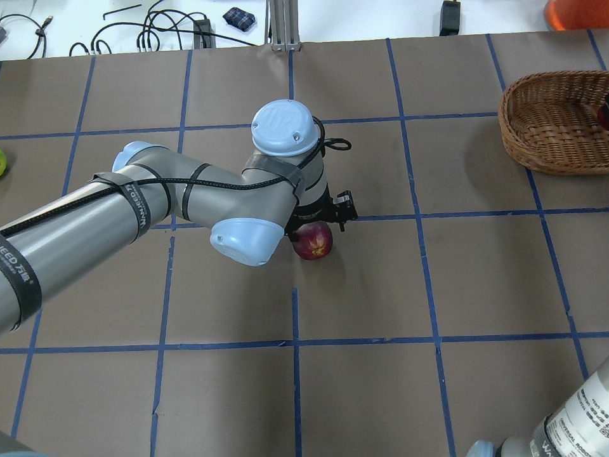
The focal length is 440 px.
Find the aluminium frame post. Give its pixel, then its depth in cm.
(281, 25), 99.9 cm
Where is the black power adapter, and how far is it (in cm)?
(450, 12), 116.8 cm
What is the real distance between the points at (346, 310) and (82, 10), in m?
1.159
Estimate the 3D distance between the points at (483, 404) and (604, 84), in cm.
70.0
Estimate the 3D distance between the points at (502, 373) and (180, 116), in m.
0.824
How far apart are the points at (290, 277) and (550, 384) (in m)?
0.472
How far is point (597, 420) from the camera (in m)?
0.407
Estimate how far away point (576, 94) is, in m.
0.942
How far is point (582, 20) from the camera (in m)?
1.068
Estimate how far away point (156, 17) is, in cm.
121.8
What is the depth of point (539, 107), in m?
0.945
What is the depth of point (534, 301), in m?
0.795
